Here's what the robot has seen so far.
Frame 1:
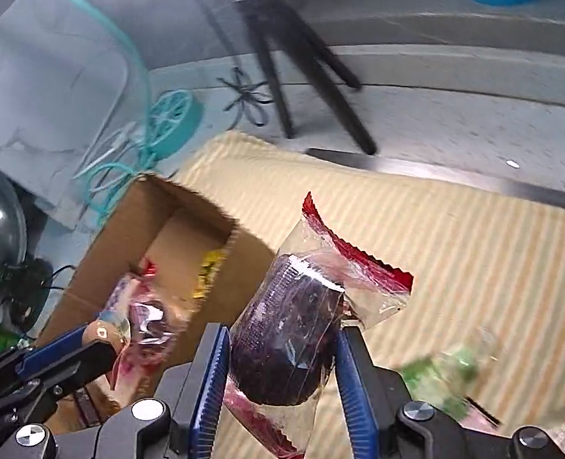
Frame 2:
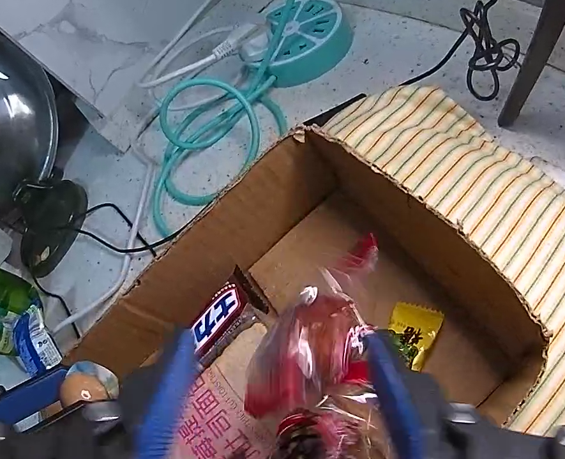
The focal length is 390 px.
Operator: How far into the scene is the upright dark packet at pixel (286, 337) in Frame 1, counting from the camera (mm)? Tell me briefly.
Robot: 109 mm or so.
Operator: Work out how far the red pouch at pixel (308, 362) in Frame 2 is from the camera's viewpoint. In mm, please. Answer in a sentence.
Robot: It's about 145 mm away.
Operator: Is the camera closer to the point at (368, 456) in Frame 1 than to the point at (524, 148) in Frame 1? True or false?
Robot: True.
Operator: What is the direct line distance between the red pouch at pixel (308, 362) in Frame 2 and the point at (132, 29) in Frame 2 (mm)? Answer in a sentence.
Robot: It's about 406 mm.
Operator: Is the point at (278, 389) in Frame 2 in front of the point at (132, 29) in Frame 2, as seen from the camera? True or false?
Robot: True.
